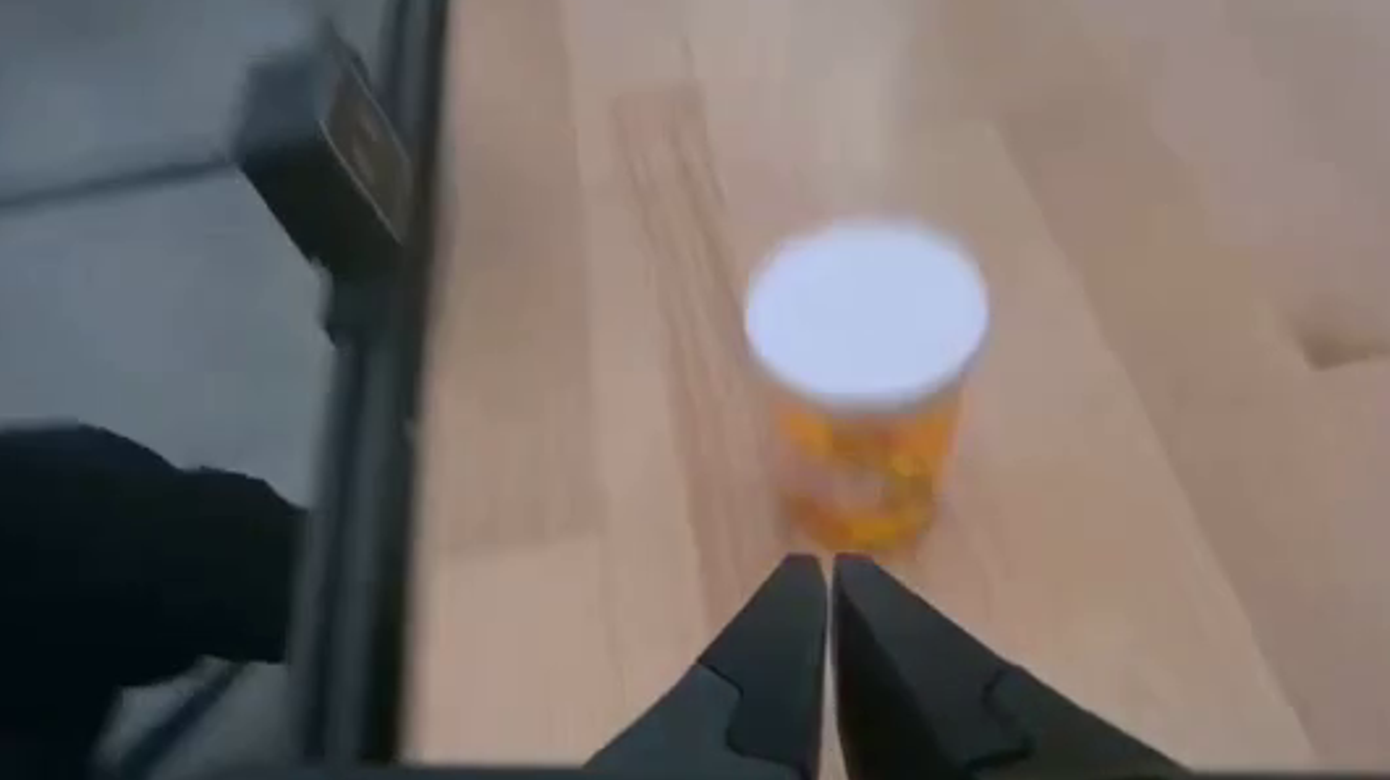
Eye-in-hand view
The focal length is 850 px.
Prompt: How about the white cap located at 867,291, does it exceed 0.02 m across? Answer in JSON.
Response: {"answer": true}

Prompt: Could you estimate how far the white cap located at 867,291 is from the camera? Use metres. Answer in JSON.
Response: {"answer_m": 0.168}

